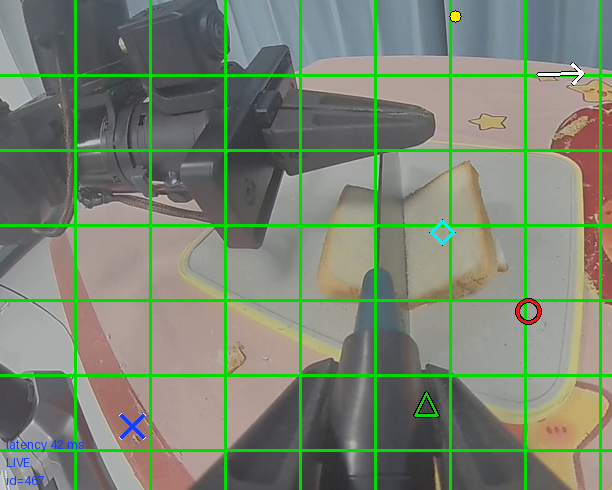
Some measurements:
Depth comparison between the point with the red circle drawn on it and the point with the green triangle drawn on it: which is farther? the point with the red circle drawn on it
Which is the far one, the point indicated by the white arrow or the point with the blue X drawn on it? the point indicated by the white arrow
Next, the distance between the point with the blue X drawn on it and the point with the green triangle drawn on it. 16.6 centimeters
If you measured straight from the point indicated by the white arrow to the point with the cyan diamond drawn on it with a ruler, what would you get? 37.1 centimeters
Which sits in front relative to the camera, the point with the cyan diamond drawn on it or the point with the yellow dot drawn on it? the point with the cyan diamond drawn on it
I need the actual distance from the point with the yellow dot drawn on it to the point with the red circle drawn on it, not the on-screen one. 93.7 centimeters
